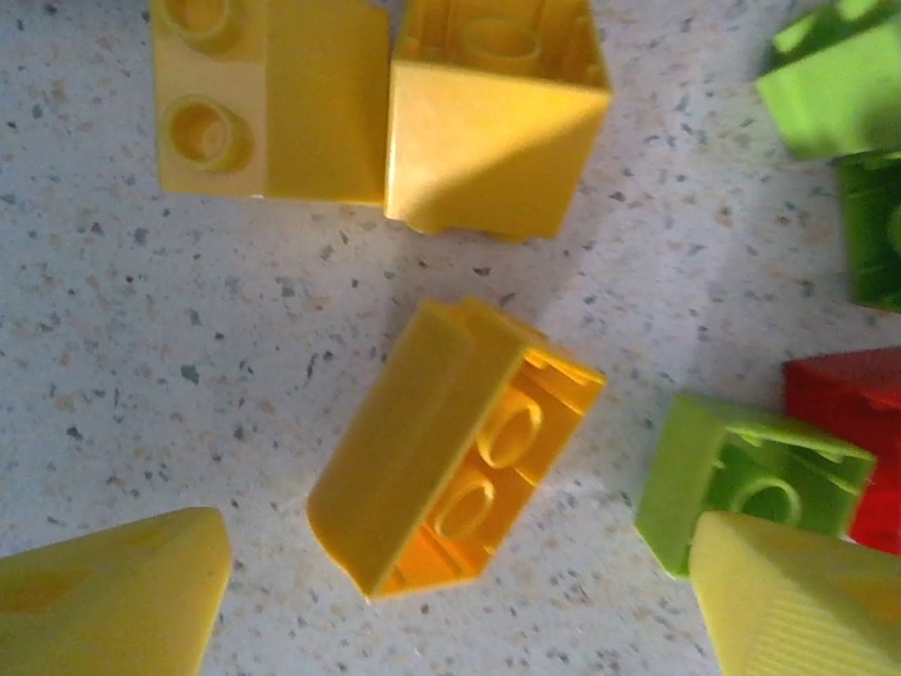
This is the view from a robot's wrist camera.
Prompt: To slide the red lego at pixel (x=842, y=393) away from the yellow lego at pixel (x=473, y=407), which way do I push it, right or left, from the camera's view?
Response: right

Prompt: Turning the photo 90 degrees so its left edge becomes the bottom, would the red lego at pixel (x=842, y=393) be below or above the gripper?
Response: above

